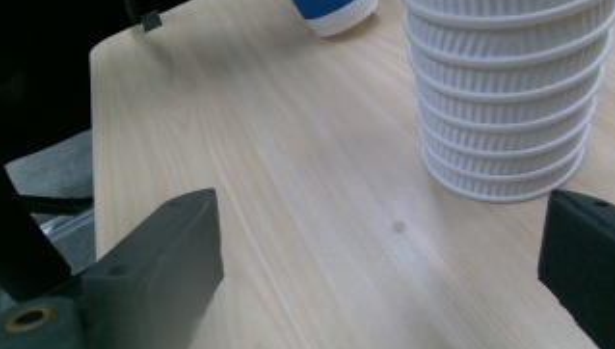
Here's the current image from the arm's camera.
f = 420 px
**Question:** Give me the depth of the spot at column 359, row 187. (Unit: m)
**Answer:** 0.220m.

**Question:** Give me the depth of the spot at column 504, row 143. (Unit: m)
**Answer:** 0.162m.

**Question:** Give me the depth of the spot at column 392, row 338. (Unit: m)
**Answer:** 0.162m.

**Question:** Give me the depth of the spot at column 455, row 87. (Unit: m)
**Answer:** 0.153m.

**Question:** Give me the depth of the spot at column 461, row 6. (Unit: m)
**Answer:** 0.130m.

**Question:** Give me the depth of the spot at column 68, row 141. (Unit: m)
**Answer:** 1.705m.

